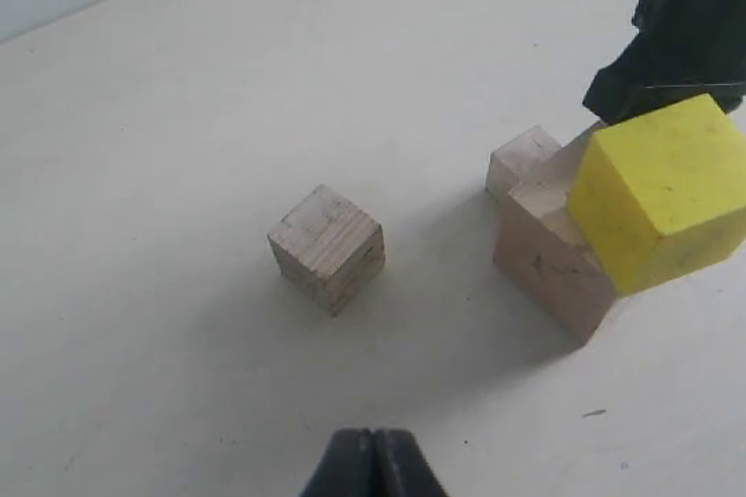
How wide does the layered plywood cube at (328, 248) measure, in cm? about 6.7 cm
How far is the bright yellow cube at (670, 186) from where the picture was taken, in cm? about 28.6 cm
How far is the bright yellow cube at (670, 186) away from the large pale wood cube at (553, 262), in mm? about 99 mm
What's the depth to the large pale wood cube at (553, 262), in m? about 0.379 m
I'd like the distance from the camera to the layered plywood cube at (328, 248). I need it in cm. about 39.6 cm
